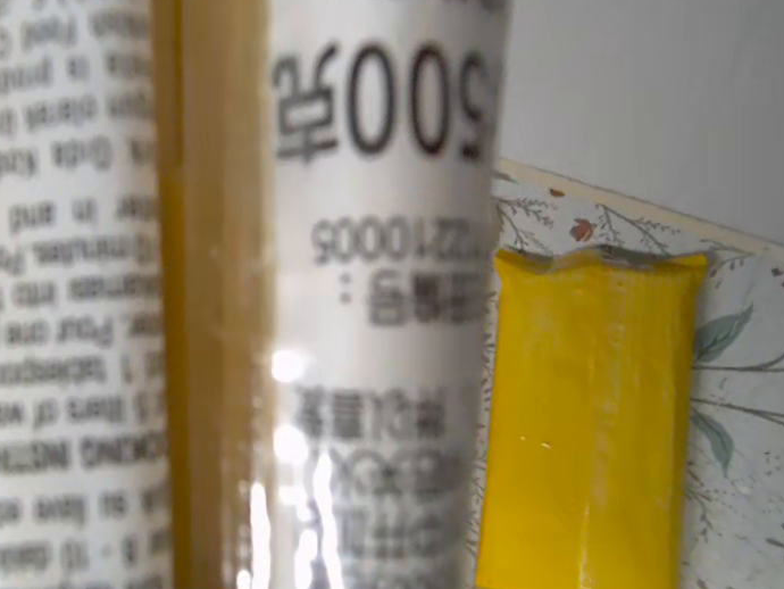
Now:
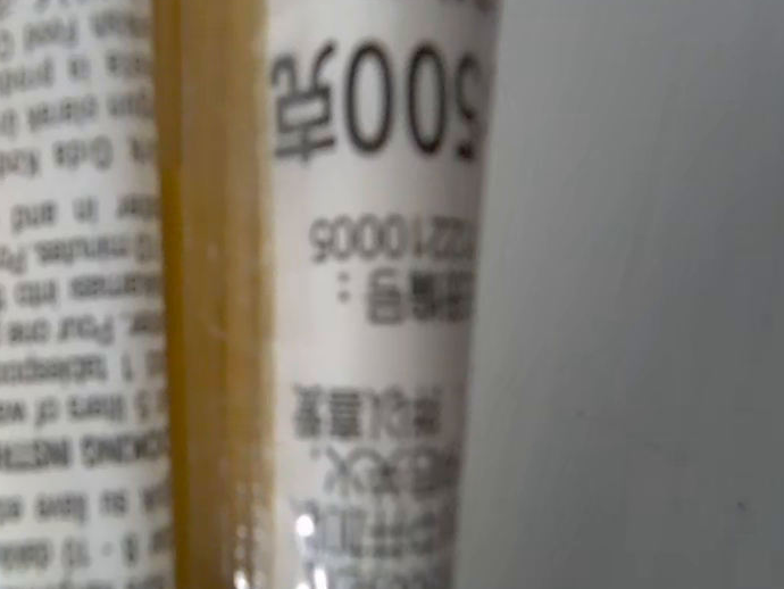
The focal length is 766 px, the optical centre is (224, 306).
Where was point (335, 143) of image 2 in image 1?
moved
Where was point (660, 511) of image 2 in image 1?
out of view
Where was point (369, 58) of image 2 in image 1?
moved
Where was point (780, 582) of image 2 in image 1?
out of view
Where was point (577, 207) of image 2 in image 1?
out of view
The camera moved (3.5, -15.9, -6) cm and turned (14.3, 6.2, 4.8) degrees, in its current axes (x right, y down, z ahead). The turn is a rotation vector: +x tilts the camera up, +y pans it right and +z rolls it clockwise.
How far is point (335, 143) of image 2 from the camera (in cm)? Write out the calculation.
Match in image 1: it moved, so can't triangulate
Estimated depth ≈ 4.9 cm
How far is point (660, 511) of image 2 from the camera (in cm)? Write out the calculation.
Match in image 1: out of view, so can't triangulate
Estimated depth ≈ 14.5 cm
